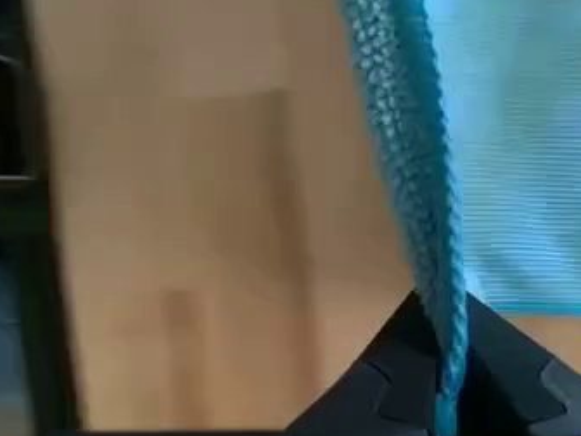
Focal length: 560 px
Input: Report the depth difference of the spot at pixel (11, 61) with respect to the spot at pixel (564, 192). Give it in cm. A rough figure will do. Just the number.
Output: 3
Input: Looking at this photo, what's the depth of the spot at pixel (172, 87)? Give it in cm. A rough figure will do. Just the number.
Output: 22
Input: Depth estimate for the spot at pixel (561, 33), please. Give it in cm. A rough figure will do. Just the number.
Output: 18
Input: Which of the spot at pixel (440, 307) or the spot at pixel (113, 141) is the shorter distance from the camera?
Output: spot at pixel (440, 307)
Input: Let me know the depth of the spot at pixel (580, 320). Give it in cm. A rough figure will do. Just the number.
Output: 19
